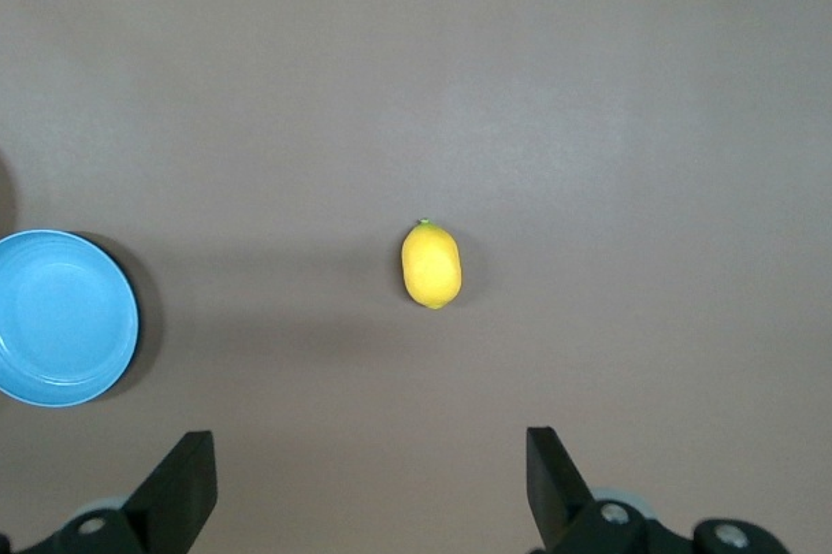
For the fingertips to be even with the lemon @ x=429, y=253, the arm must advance 15 inches.
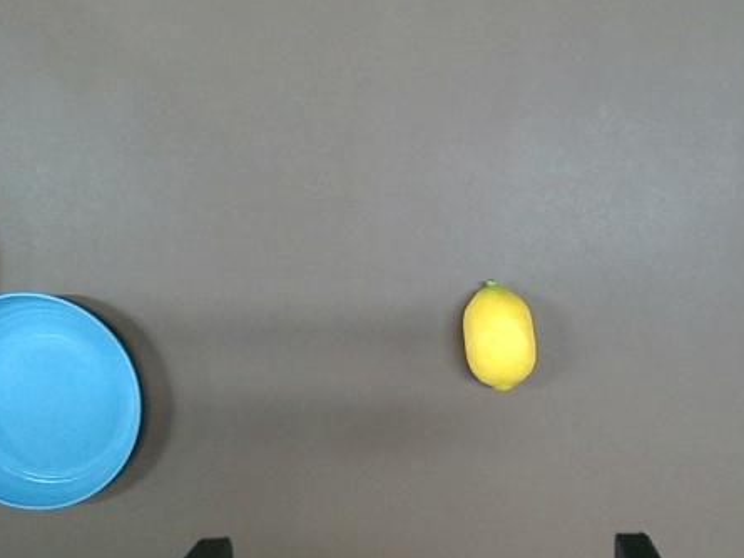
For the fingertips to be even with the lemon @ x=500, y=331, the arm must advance 15 inches.
